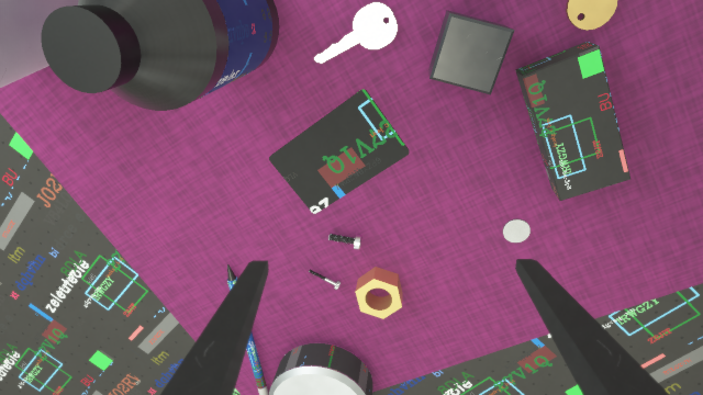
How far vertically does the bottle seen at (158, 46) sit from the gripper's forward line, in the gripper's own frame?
53 mm up.
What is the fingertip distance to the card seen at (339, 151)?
194 mm.
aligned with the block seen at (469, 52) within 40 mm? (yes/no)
No.
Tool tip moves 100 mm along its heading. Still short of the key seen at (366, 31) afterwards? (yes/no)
Yes.
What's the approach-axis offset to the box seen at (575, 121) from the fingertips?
151 mm.
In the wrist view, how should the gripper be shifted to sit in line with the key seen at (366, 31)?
4 mm left, 52 mm up.
